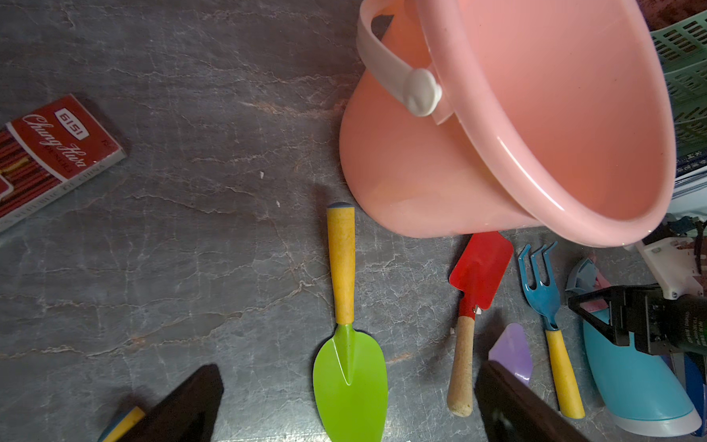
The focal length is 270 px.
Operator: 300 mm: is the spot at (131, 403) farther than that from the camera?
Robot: no
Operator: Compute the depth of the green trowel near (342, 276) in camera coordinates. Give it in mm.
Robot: 237 mm
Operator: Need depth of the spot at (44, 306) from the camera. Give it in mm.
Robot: 172 mm
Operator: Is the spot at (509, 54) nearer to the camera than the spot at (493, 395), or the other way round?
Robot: the spot at (493, 395)
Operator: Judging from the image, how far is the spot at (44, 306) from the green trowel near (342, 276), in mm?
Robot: 204 mm
